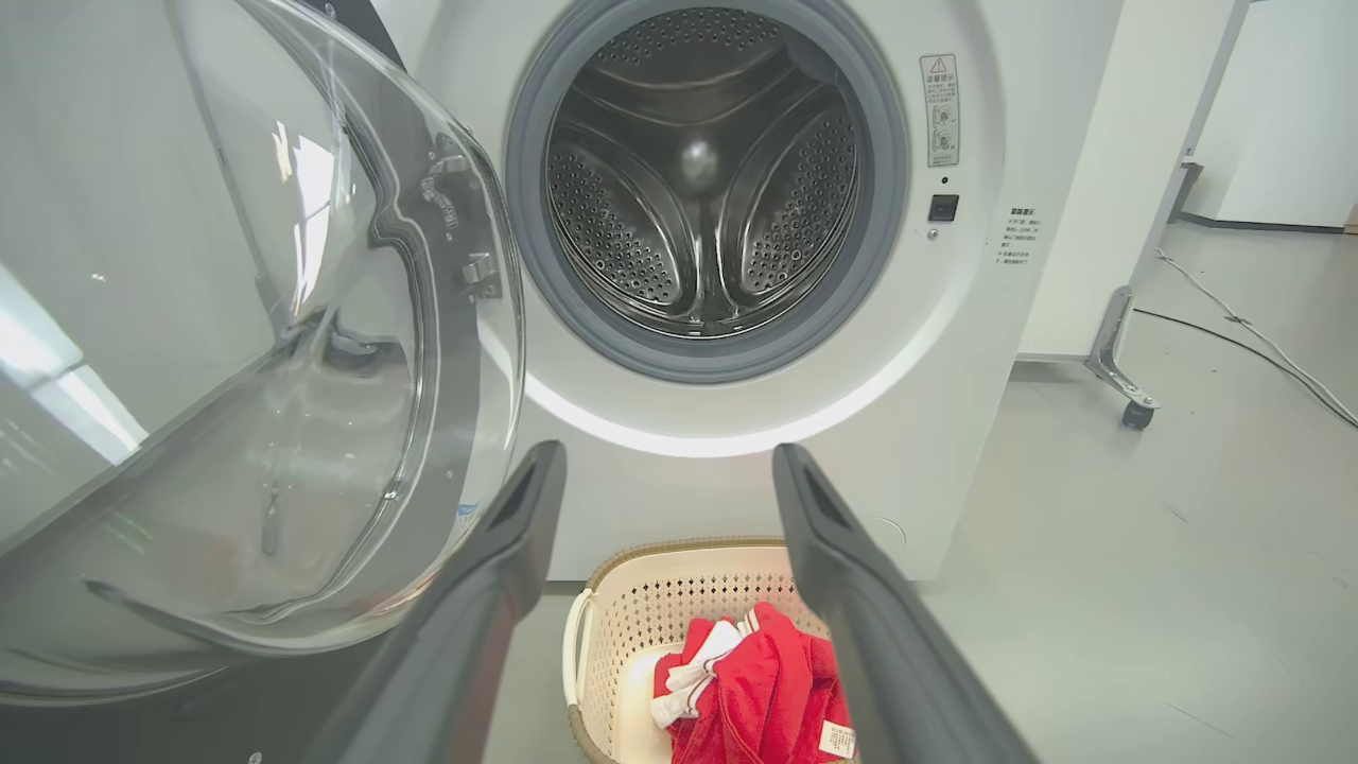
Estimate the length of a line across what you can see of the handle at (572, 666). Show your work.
Real span ≈ 8.5 cm
Opposite edges: (569, 706), (580, 593)
Span in the image = √((580 − 569)² + (706 − 593)²) = 114 px
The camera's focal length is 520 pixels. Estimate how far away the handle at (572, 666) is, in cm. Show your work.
Distance = focal length × real span ÷ span in the image = 520 × 8.5 ÷ 114 = 38.8 cm
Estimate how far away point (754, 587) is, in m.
0.531
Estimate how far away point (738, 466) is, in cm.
51.8
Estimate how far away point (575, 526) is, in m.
0.564
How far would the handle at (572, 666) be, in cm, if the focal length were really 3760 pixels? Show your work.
Distance = focal length × real span ÷ span in the image = 3760 × 8.5 ÷ 114 = 280.4 cm
